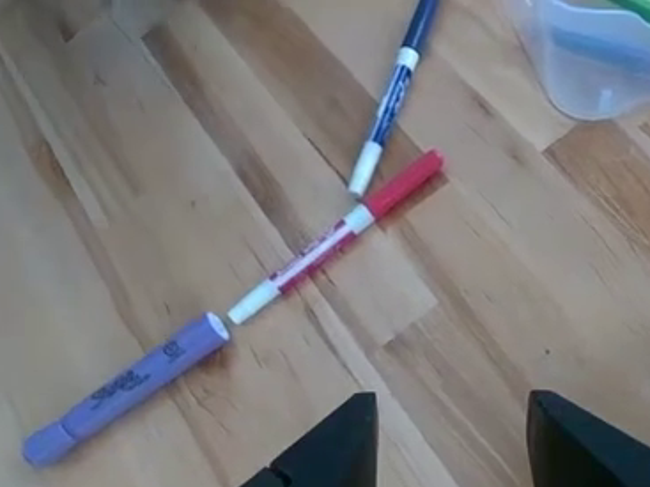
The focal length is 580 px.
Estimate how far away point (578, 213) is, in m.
0.277
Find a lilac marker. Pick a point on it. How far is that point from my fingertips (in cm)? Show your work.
Where the fingertips would meet: pixel (457, 413), depth ≈ 10.9 cm
Lilac marker: pixel (199, 340), depth ≈ 28.7 cm
Forward = object depth - fingertip depth = 28.7 - 10.9 = 17.8 cm
Right of the fingertips ≈ -11.2 cm
Down from the fingertips ≈ -0.6 cm
Distance = √(forward² + right² + down²) = √(17.8² + (-11.2)² + (-0.6)²) = 21.0 cm
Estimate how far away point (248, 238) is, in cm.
31.5
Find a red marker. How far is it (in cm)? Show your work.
Location: (383, 200)
Edges: (232, 321), (439, 155)
Size in the image = √((439 - 232)² + (321 - 155)²) = 265 px
Physical size ≈ 13.7 cm
Depth = focal length · physical size / size in the image = 580 · 13.7 / 265 = 30.0 cm
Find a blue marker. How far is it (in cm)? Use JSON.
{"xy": [371, 163], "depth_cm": 30.3}
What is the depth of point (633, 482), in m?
0.069
